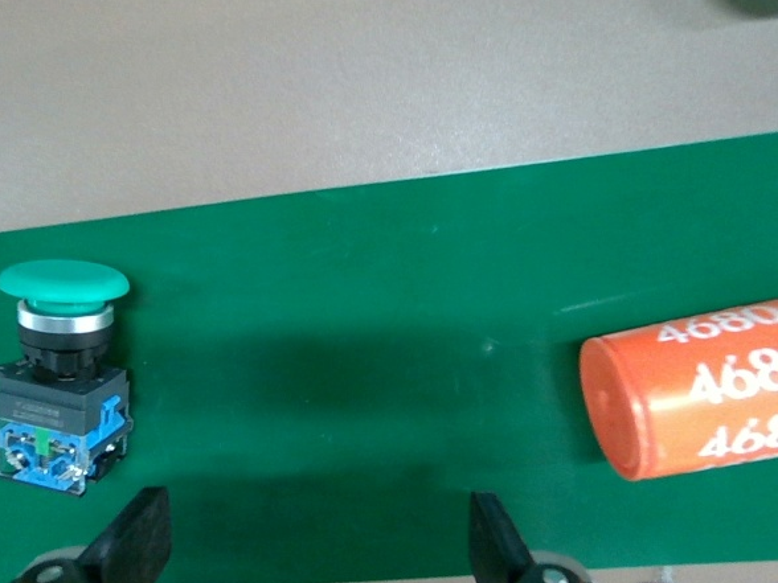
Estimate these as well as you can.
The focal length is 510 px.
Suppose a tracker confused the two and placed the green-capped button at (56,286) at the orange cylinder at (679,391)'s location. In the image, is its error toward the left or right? right
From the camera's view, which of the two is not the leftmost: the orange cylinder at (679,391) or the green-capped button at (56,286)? the orange cylinder
